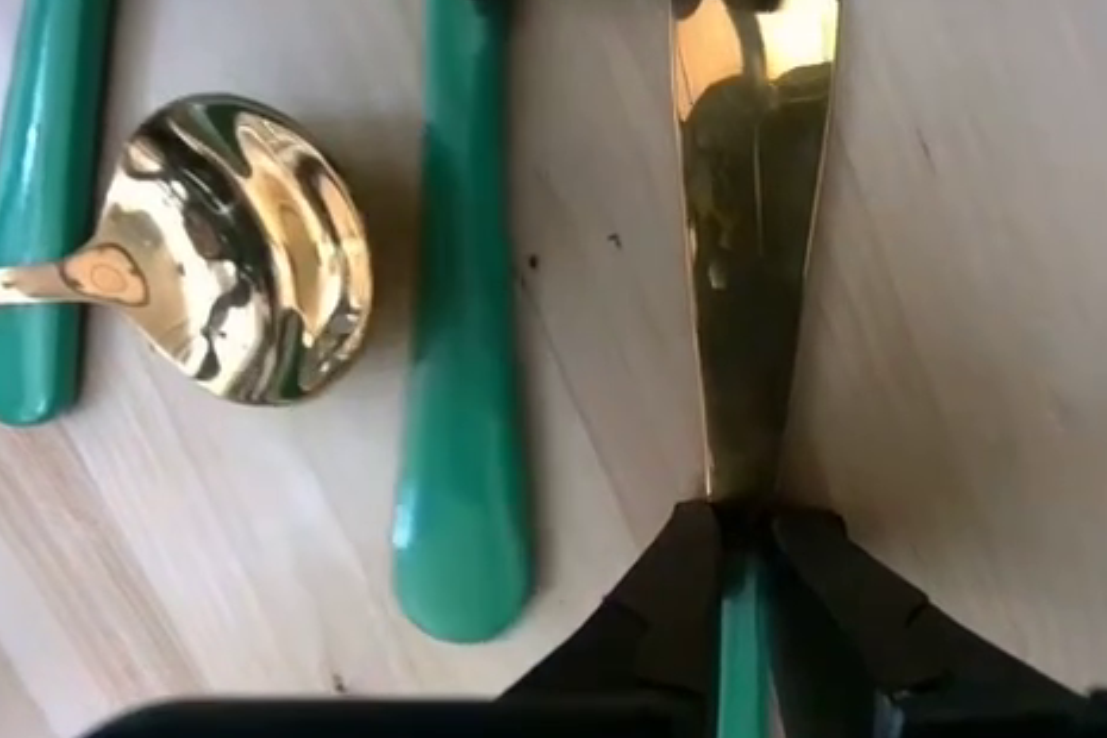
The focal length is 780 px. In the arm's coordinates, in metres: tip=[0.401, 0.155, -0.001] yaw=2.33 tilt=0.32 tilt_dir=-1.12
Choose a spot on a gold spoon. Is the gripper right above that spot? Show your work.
Gold spoon: at (234, 244)
Spot straight below the gripper: (749, 519)
Error right in the image ~ -0.060 m
Error up in the image ~ 0.039 m
Image right, in the arm's axes = (cos(yaw), sin(yaw)) = (cos(2.33), sin(2.33)) = (-0.688, 0.725)
Image up, in the arm's axes = (-sin(yaw), cos(yaw)) = (-0.725, -0.688)
Move = error right * image right + error up * image up = -0.060 * (-0.688, 0.725) + 0.039 * (-0.725, -0.688) = (0.013, -0.070) m
Goal = tip + move = (0.401, 0.155) + (0.013, -0.070) = (0.414, 0.085) m
Distance to move = sqrt(0.013**2 + (-0.070)**2) = 0.071 m
Lined up (within 0.02 m)? 0.071 >= 0.02, so no
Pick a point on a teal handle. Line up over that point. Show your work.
Teal handle: at (741, 686)
Spot straight below the gripper: (749, 519)
Error right in the image ~ 0.001 m
Error up in the image ~ -0.024 m
Image right, in the arm's axes = (cos(yaw), sin(yaw)) = (cos(2.33), sin(2.33)) = (-0.688, 0.725)
Image up, in the arm's axes = (-sin(yaw), cos(yaw)) = (-0.725, -0.688)
Move = error right * image right + error up * image up = 0.001 * (-0.688, 0.725) + (-0.024) * (-0.725, -0.688) = (0.017, 0.017) m
Goal = tip + move = (0.401, 0.155) + (0.017, 0.017) = (0.418, 0.172) m
Distance to move = sqrt(0.017**2 + 0.017**2) = 0.024 m
Lined up before the move (within 0.02 m)? 0.024 >= 0.02, so no
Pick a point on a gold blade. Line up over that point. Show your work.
Gold blade: at (748, 234)
Spot straight below the gripper: (749, 519)
Error right in the image ~ -0.001 m
Error up in the image ~ 0.040 m
Image right, in the arm's axes = (cos(yaw), sin(yaw)) = (cos(2.33), sin(2.33)) = (-0.688, 0.725)
Image up, in the arm's axes = (-sin(yaw), cos(yaw)) = (-0.725, -0.688)
Move = error right * image right + error up * image up = -0.001 * (-0.688, 0.725) + 0.040 * (-0.725, -0.688) = (-0.028, -0.028) m
Goal = tip + move = (0.401, 0.155) + (-0.028, -0.028) = (0.373, 0.127) m
Distance to move = sqrt((-0.028)**2 + (-0.028)**2) = 0.040 m
Lined up before the move (within 0.02 m)? 0.040 >= 0.02, so no
